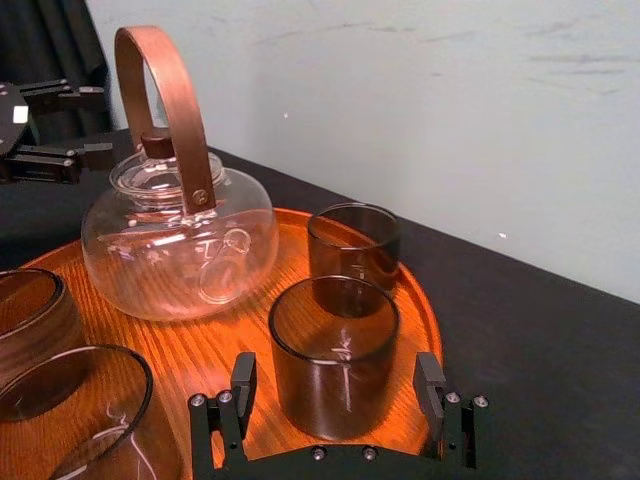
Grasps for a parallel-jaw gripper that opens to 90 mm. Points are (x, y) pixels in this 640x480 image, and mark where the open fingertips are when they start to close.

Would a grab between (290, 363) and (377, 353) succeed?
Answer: No

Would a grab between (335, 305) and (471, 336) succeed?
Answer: No

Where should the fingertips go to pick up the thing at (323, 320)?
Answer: [[253, 354], [415, 354]]

